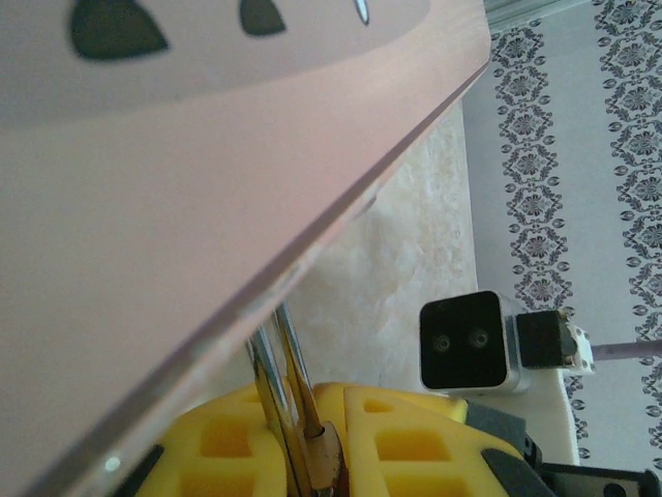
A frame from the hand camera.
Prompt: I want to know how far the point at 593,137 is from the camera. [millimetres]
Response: 542 mm

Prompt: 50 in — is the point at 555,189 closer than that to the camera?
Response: yes

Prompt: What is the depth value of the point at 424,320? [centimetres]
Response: 19.0 cm

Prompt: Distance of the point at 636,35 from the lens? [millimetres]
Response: 528 mm

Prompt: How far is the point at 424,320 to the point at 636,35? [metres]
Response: 0.587 m

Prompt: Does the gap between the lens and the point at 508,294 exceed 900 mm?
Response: no

